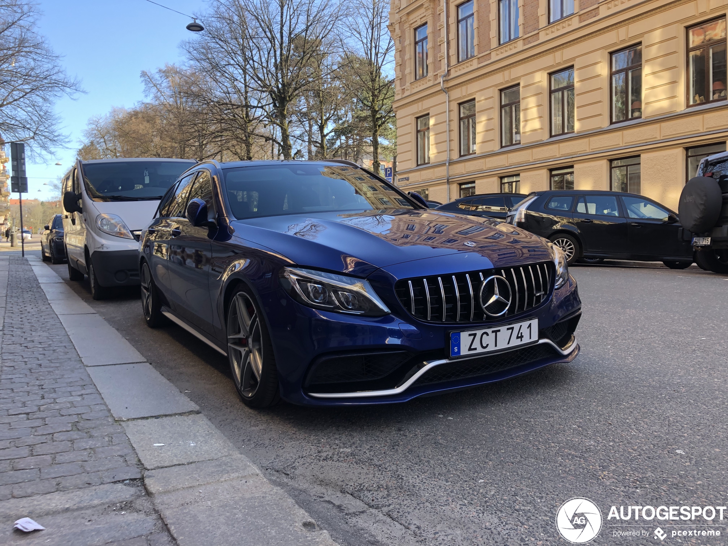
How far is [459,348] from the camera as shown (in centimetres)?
314

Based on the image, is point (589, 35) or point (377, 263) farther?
point (589, 35)

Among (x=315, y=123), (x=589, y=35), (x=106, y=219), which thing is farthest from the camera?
(x=315, y=123)

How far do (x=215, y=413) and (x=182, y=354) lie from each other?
1662mm

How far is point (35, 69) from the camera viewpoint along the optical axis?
23.9 metres

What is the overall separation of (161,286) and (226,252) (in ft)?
6.68

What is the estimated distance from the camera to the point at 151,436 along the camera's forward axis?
3098mm

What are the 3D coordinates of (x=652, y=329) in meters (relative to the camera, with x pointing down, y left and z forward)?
(0.49, -2.49, 5.39)

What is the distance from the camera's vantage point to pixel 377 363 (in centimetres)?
312

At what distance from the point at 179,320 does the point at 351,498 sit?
3121 mm

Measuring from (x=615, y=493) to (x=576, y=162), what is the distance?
18.5 meters

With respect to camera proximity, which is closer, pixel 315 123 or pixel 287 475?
pixel 287 475

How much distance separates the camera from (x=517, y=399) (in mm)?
3521

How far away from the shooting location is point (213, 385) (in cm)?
419

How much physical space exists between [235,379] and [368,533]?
1811 mm

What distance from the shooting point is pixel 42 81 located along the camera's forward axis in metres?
24.1

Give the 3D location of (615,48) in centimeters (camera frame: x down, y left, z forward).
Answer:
(-661, -739, 1836)

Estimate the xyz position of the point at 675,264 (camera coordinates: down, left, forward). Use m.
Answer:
(-0.16, -6.10, 12.24)

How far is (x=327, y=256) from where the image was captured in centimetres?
323

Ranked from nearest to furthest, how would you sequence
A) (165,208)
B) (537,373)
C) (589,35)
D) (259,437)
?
(259,437)
(537,373)
(165,208)
(589,35)

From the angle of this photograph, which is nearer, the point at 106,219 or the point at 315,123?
the point at 106,219

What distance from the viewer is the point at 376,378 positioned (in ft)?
10.3

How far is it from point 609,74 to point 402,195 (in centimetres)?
1620
